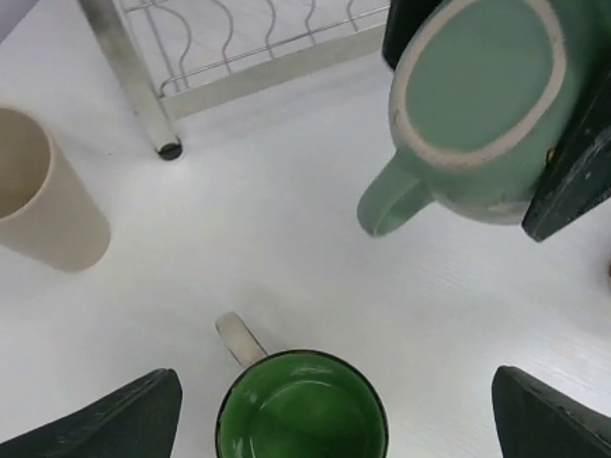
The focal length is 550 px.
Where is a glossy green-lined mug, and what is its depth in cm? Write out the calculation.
Pixel: (496, 70)
Edge pixels: (406, 48), (561, 134)
Size in pixels = sqrt((561 - 406)**2 + (134 - 48)**2) = 177 px
True size ~ 4.7 cm
Distance = focal length * true size / size in pixels = 550 * 4.7 / 177 = 14.6 cm
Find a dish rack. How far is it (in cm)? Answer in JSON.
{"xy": [193, 42], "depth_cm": 46.4}
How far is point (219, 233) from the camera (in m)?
0.47
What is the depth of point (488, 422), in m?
0.43
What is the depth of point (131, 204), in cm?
47.9
